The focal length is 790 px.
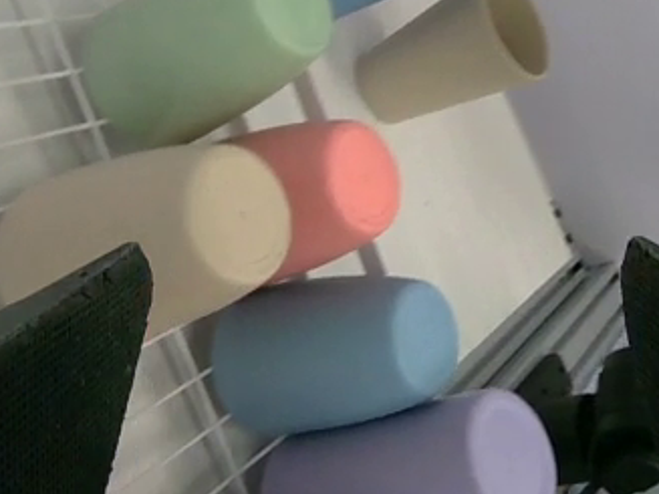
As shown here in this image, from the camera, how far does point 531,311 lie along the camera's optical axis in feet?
2.332

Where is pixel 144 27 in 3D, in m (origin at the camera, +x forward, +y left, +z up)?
(0.350, 0.083, 0.098)

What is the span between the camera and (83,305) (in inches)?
4.86

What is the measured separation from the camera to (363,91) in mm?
594

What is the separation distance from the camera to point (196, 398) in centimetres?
42.5

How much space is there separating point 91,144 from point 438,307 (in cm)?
19.8

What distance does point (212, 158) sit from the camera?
0.287m

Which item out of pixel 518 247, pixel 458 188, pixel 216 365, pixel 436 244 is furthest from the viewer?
pixel 518 247

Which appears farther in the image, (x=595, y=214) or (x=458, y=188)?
(x=595, y=214)

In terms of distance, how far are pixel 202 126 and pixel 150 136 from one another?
26 millimetres

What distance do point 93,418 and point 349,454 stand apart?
0.854ft

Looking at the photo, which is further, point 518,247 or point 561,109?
point 561,109

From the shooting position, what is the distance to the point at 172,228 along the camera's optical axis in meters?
0.275

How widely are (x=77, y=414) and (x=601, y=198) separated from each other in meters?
0.793

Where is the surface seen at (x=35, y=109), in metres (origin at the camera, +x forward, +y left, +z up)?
(0.397, 0.146, 0.069)

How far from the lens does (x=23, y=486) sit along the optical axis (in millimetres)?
107

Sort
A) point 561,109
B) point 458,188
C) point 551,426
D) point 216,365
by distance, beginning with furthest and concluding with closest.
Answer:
1. point 561,109
2. point 458,188
3. point 551,426
4. point 216,365

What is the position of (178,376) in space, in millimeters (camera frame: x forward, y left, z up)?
(421, 77, -65)

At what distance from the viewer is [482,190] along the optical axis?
69.2cm

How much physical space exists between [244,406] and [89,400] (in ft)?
0.895

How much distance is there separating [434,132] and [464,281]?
0.422 feet

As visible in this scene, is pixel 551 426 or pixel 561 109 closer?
pixel 551 426

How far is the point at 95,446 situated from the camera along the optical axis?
13.0cm
